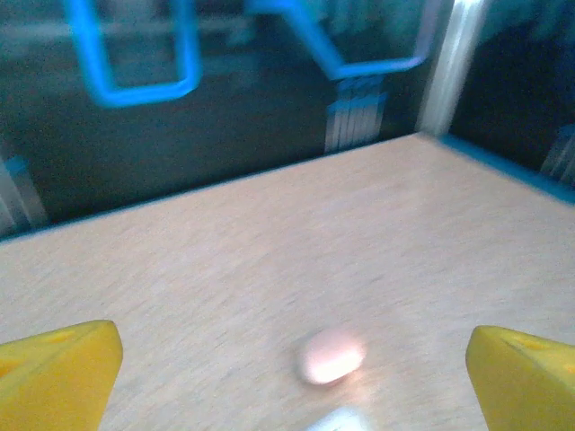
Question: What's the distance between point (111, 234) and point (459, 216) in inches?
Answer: They're about 19.5 inches apart.

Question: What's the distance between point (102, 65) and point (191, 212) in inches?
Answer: They're about 8.5 inches apart.

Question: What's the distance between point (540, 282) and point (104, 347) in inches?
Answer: They're about 19.2 inches apart.

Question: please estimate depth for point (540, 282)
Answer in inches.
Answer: Maybe 16.5 inches.

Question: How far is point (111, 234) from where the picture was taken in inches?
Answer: 18.0 inches, roughly.

